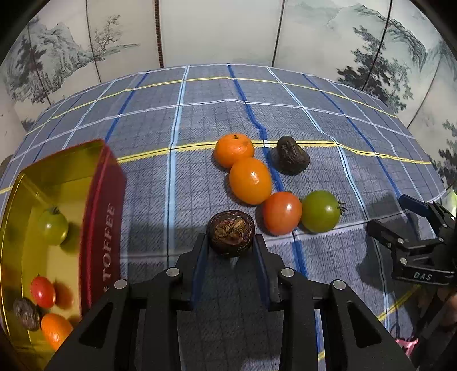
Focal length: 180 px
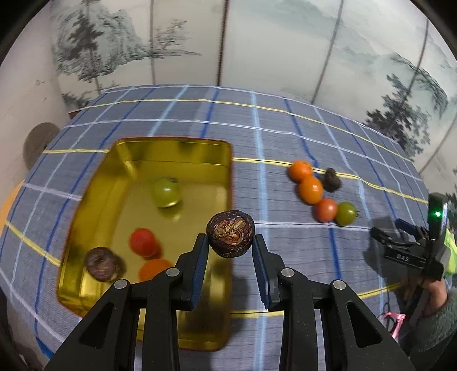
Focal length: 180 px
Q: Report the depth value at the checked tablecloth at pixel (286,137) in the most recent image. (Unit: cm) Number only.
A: 33.7
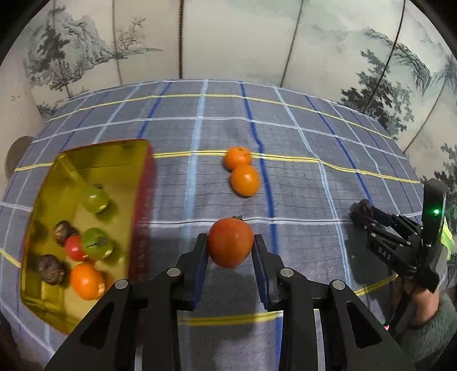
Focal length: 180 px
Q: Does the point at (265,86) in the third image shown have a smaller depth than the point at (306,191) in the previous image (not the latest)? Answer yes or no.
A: No
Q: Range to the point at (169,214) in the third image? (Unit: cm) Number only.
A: 19.8
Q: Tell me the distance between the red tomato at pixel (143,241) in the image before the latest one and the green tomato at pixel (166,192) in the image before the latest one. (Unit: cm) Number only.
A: 6.3
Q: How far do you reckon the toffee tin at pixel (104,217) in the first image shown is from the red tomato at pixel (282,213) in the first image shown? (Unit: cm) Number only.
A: 13.0
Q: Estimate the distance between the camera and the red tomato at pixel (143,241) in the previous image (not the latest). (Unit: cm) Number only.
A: 15.8
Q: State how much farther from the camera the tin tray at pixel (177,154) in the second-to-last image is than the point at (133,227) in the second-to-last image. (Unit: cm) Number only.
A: 5.2
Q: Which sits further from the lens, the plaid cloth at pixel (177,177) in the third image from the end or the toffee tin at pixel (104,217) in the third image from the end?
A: plaid cloth
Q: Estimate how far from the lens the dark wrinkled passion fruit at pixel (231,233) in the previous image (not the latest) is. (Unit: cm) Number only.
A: 11.3
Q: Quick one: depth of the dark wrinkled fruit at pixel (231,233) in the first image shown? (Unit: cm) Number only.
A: 11.3
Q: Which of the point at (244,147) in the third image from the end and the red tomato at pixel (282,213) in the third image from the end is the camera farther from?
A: point at (244,147) in the third image from the end
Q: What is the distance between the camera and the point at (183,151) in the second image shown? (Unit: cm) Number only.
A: 24.3
